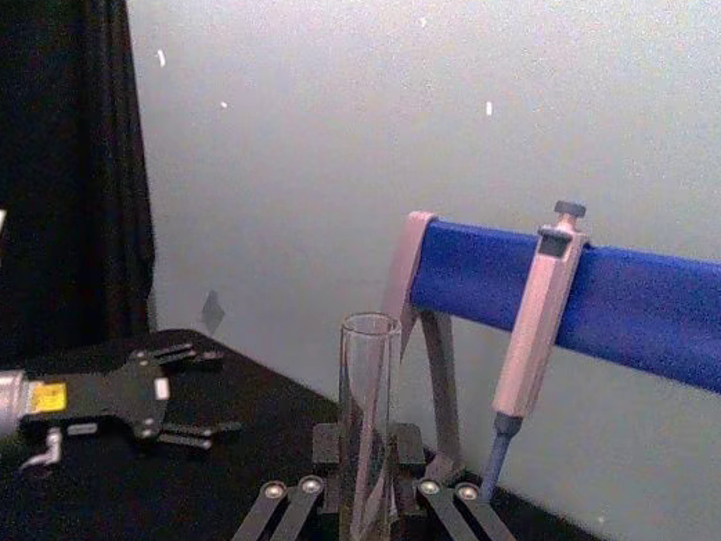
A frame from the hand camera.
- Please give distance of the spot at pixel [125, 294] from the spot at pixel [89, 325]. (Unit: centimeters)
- They're about 10 centimeters apart.
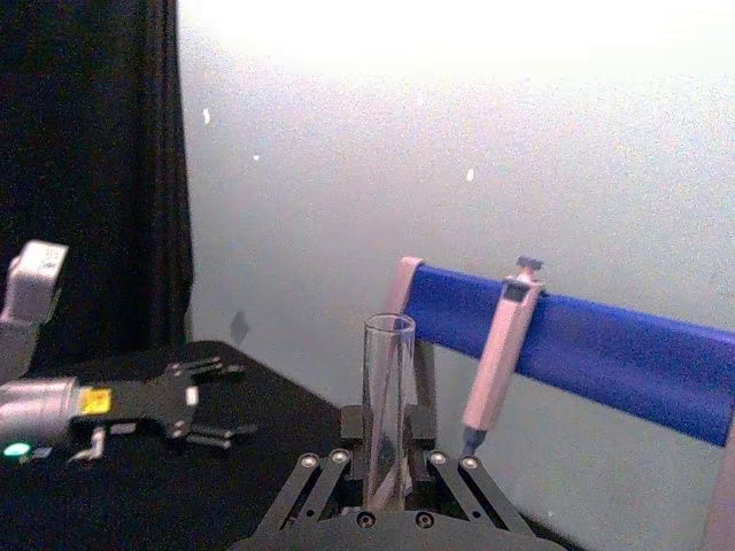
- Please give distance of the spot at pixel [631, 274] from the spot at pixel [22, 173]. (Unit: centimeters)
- They're about 96 centimeters apart.
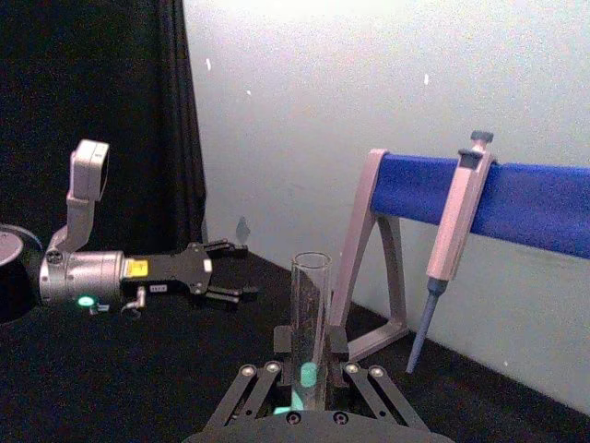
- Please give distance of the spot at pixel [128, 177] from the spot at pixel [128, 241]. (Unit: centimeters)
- They're about 17 centimeters apart.
